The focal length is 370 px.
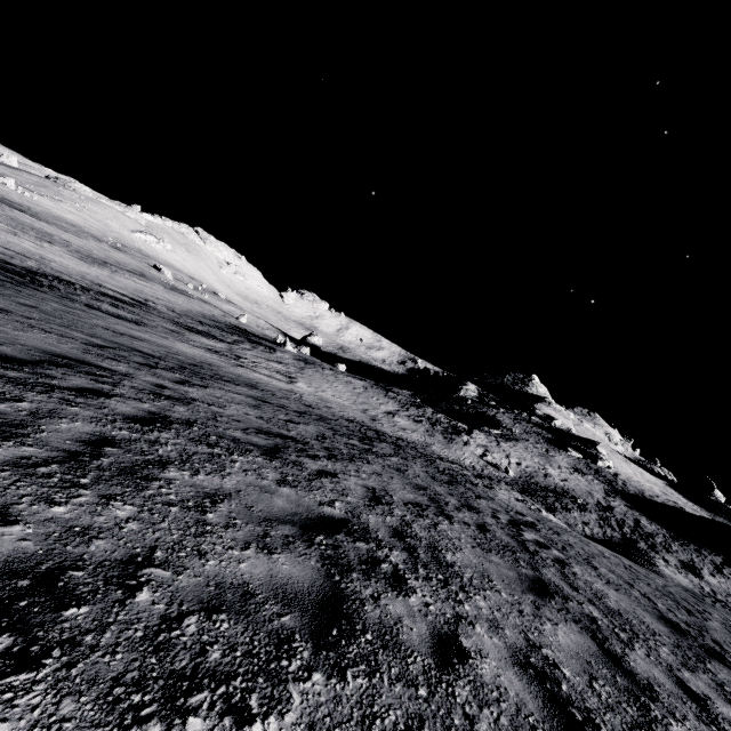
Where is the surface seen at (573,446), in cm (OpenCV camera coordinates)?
(2743, 1060, 4809)

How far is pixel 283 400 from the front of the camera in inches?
581

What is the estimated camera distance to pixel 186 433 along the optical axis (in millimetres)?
5695

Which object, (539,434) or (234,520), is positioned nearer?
(234,520)

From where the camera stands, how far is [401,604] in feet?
11.8

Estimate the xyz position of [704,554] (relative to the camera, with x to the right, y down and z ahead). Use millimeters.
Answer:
(21398, 11944, 23094)

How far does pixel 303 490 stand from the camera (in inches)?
218

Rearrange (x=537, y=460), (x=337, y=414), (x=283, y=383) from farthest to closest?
1. (x=537, y=460)
2. (x=283, y=383)
3. (x=337, y=414)

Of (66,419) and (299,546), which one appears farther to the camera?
(66,419)

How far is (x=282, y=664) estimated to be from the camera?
7.39 feet

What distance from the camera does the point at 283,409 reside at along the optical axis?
12508 mm

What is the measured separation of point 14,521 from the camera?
2.42m

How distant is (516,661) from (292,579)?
2337 millimetres

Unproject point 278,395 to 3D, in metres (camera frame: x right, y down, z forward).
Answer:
(-3.67, 1.27, 15.35)

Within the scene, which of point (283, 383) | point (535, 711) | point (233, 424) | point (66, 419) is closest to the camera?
point (535, 711)

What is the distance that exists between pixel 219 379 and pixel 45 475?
986 cm

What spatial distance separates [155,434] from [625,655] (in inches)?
279

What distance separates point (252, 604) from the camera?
2.66 metres

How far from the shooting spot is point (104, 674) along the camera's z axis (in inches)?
68.2

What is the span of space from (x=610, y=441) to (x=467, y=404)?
4170 centimetres

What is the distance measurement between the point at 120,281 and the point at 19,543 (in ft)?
115

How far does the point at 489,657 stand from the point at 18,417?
5.24m
